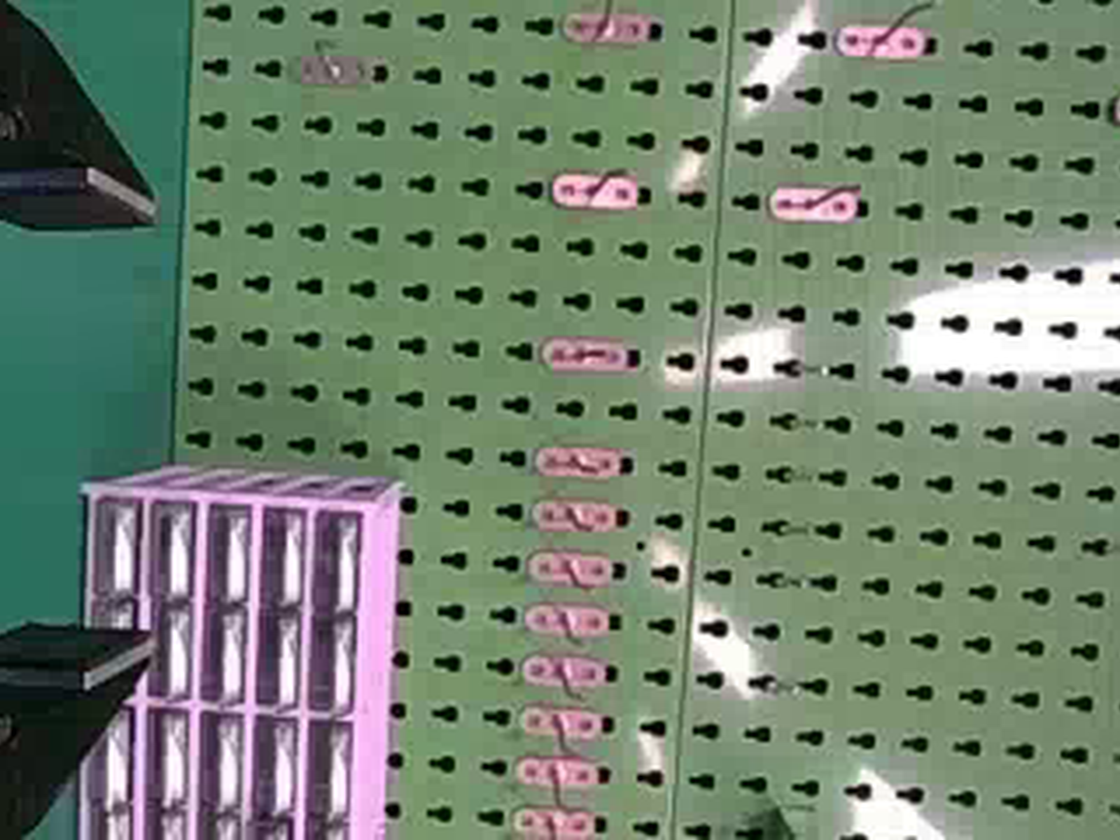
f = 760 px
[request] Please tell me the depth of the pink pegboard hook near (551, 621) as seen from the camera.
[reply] It's 713 mm away.
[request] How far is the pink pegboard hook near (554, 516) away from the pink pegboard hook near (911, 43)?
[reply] Best guess: 541 mm.
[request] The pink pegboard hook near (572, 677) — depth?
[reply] Looks like 714 mm.
